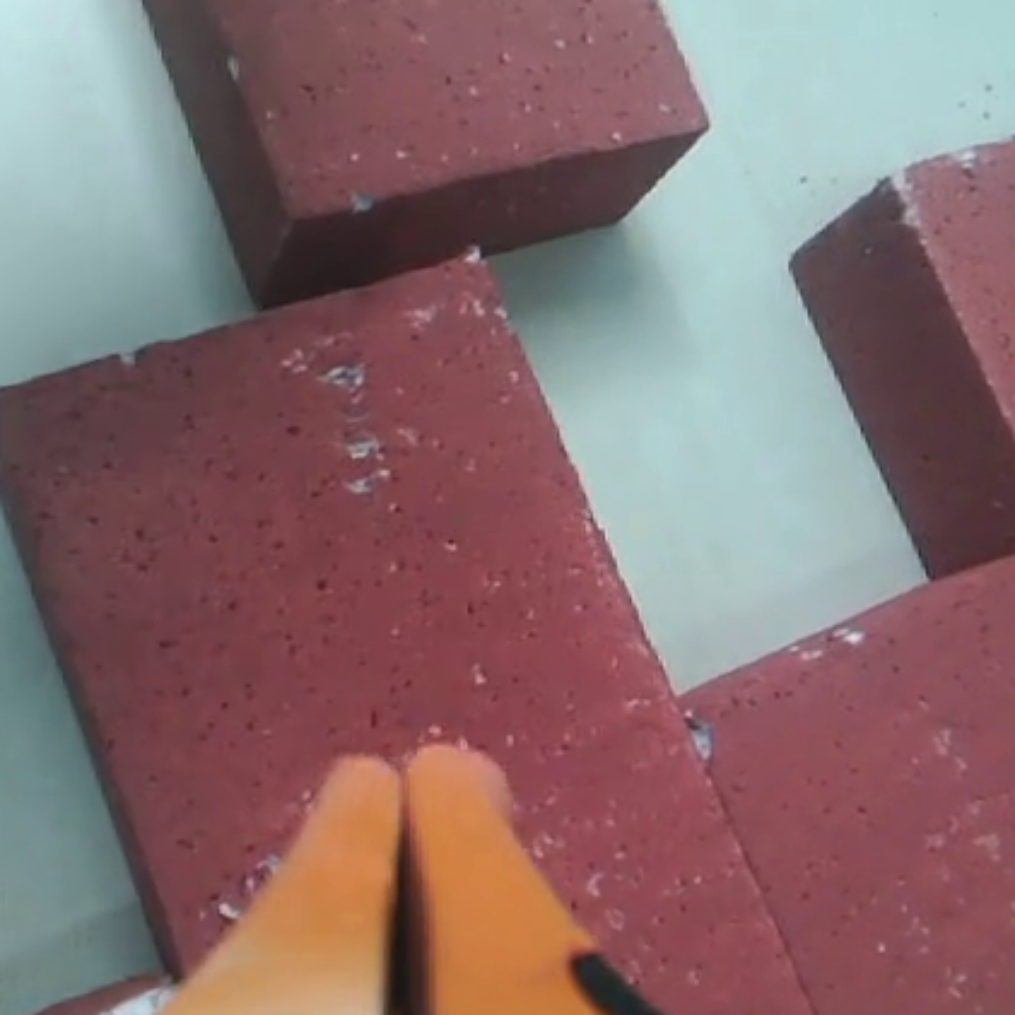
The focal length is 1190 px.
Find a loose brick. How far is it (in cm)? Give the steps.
Position in the image: (418, 109)
Edge pixels: (200, 156), (676, 43)
Size in pixels = √((676 - 200)² + (156 - 43)²) = 489 px
True size ≈ 12.6 cm
Distance from the camera = focal length · true size / size in pixels = 1190 · 12.6 / 489 = 30.7 cm
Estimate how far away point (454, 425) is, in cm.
27.0
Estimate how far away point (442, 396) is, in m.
0.271
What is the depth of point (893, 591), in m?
0.349
